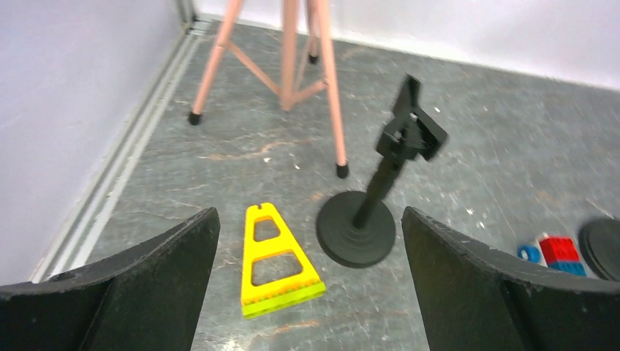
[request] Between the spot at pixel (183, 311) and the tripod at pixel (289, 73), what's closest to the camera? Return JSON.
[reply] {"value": "spot at pixel (183, 311)"}
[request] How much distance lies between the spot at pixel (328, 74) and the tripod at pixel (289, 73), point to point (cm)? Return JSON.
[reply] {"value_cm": 9.9}
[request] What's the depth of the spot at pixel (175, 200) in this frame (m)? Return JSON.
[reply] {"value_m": 0.433}
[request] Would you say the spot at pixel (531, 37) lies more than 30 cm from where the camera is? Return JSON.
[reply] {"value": true}
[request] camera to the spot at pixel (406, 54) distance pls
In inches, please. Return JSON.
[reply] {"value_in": 25.5}
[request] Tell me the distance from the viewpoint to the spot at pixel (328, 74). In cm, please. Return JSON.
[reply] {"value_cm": 37.0}
